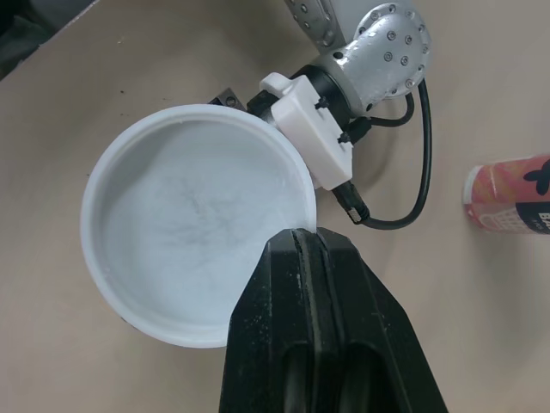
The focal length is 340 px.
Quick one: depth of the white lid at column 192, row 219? 0.11 m
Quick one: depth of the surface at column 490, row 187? 0.29 m
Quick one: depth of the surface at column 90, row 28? 0.22 m
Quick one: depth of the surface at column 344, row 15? 0.18 m
